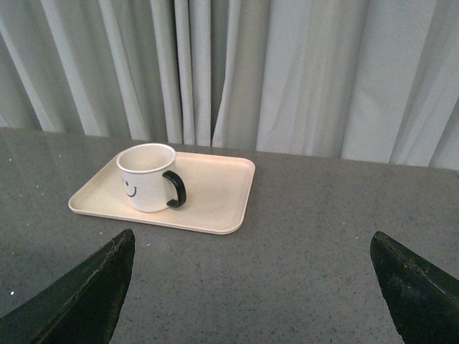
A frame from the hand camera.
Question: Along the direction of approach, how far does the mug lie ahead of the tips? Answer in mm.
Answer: 297mm.

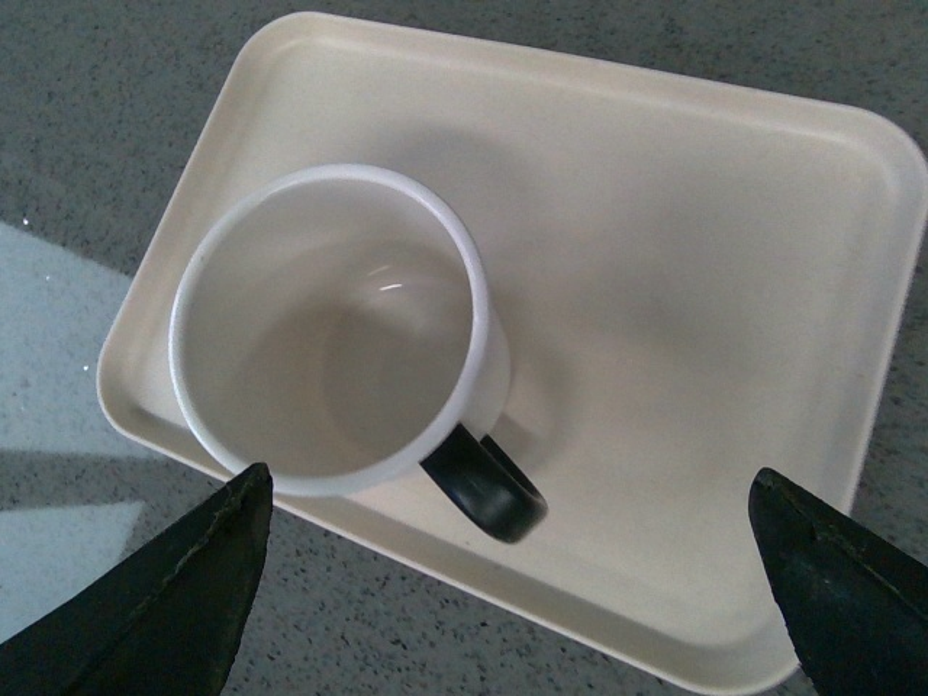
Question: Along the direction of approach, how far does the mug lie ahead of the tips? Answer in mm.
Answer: 139mm.

